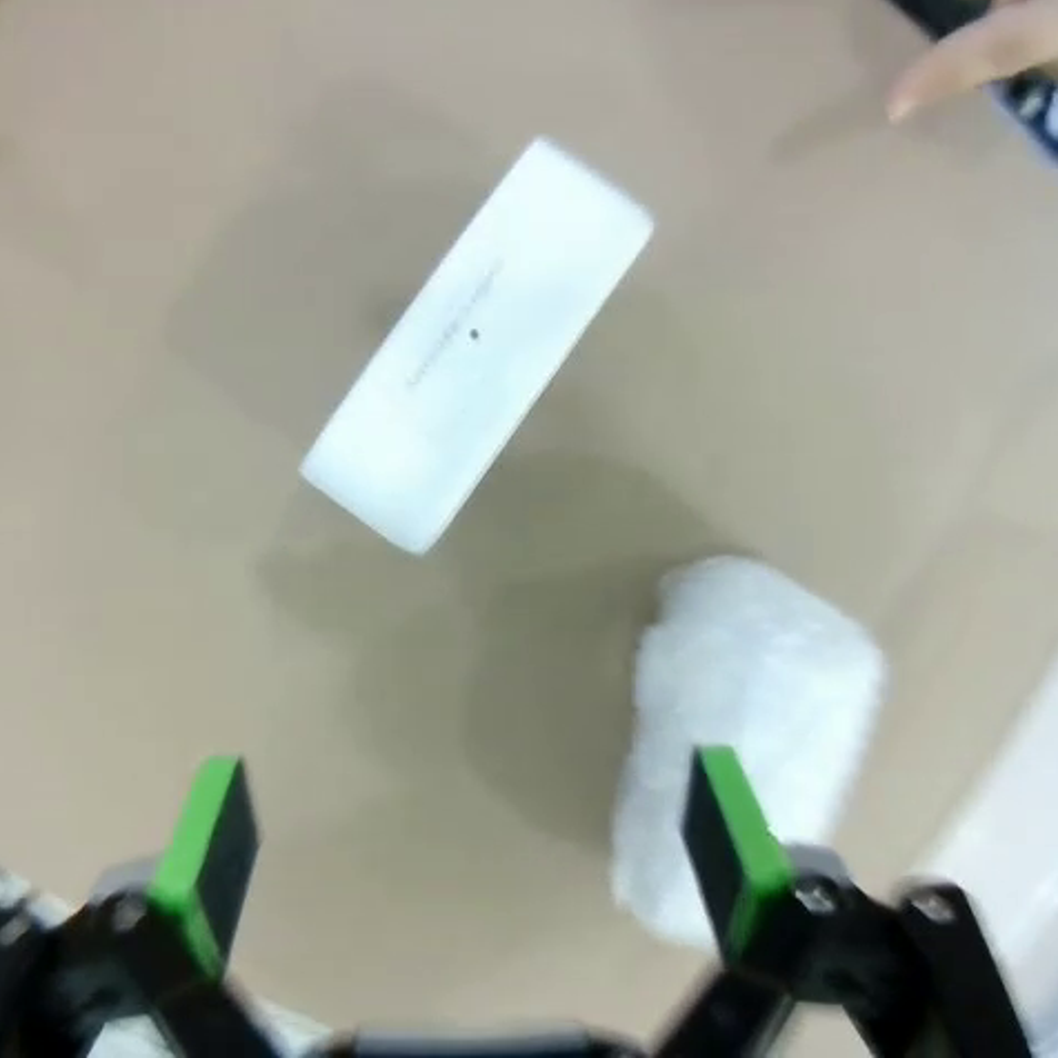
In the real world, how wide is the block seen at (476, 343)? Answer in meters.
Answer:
0.048 m
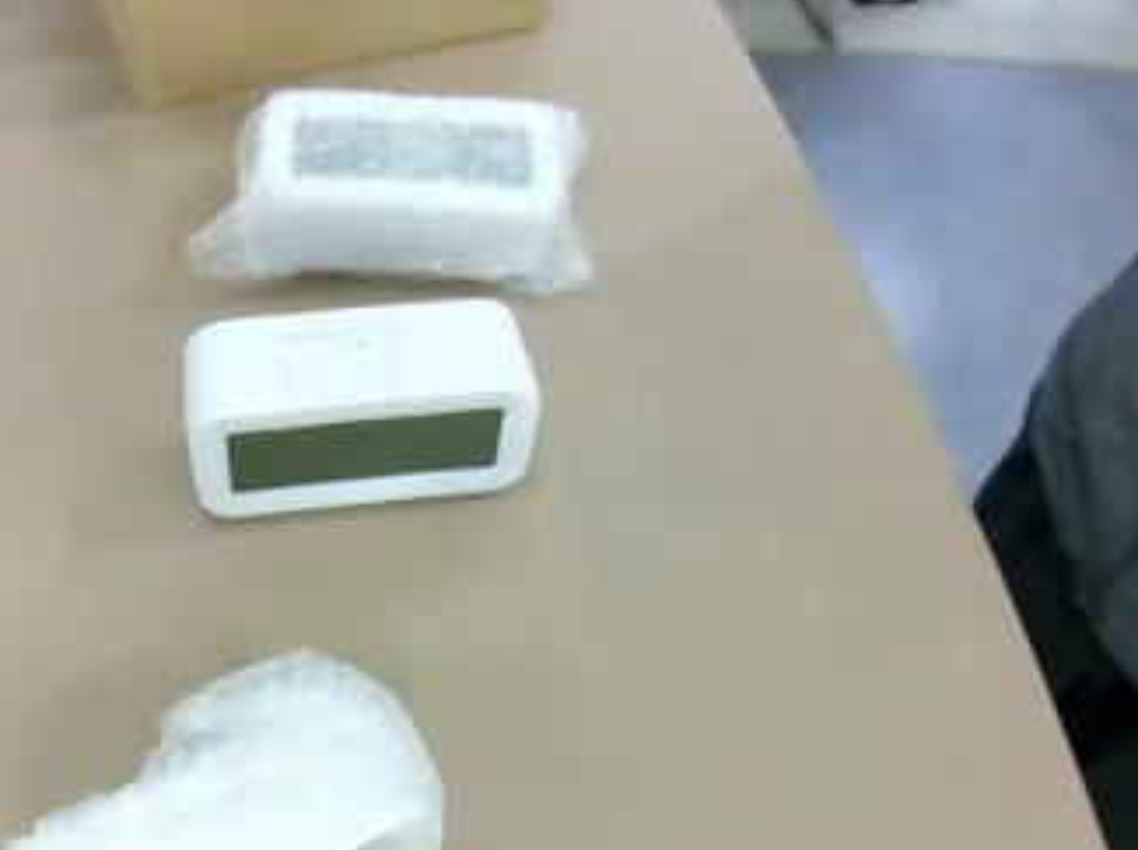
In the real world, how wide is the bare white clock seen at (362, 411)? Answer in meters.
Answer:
0.081 m
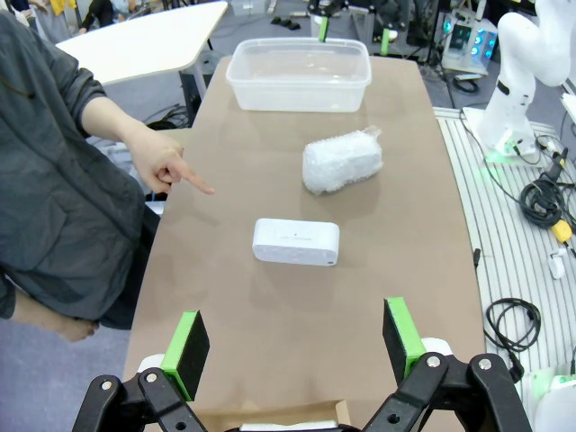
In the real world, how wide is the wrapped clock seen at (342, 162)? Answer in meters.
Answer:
0.091 m
